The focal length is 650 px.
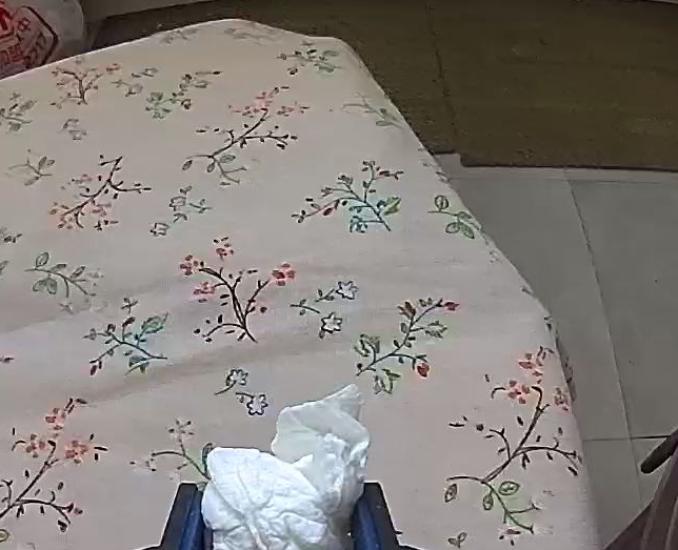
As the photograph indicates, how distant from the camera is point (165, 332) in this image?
0.897 ft

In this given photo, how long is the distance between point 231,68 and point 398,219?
0.538 ft

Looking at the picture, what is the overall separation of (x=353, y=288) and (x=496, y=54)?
635mm

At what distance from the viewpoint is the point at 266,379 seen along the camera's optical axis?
0.26m

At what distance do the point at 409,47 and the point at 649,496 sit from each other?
61.0 centimetres

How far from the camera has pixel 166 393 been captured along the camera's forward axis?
257 mm

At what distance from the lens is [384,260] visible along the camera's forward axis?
11.42 inches

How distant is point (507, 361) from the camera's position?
0.852 ft

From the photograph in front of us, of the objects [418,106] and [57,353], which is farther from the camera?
[418,106]

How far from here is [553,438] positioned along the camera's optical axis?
23.8 centimetres

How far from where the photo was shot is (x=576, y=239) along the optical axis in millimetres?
621

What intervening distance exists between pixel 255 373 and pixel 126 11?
2.763ft

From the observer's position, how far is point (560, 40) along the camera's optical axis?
824 millimetres

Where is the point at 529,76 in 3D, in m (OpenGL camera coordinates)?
(0.242, 0.255, -0.775)

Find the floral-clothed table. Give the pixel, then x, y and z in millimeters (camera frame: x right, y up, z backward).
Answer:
(74, 291), at (-126, -6, -292)

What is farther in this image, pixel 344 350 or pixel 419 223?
pixel 419 223

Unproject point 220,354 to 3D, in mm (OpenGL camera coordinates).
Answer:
(-49, -33, -265)

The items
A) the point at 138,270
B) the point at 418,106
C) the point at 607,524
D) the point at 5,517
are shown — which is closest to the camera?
the point at 5,517
